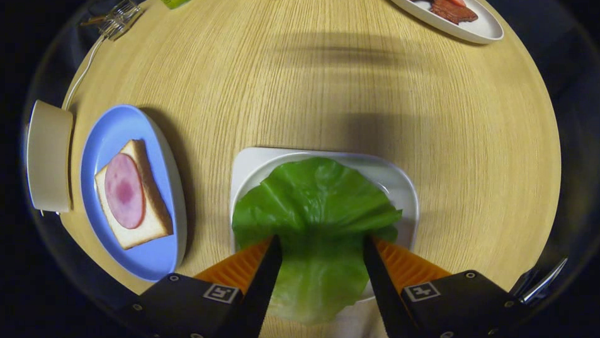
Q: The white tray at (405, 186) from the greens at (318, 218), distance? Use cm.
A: 7.1
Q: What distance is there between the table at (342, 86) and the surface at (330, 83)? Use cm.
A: 1.1
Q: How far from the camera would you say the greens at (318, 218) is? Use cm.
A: 13.9
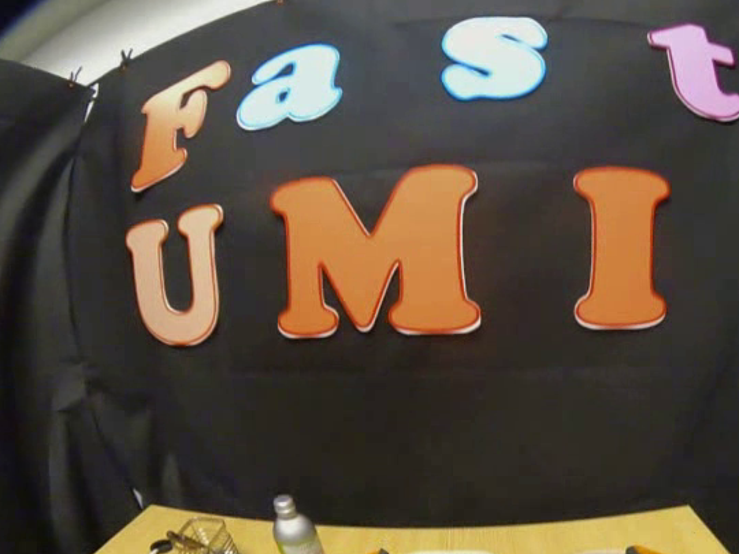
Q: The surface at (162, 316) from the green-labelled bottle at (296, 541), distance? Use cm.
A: 64.5
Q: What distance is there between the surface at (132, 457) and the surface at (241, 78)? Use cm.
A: 109.3
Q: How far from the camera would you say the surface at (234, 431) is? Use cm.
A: 88.6
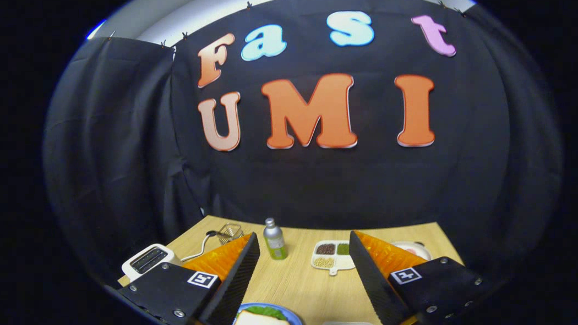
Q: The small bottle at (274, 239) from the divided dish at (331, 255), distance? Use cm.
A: 19.8
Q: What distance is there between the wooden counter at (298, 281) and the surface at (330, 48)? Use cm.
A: 89.1
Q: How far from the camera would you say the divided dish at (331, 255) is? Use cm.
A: 50.9
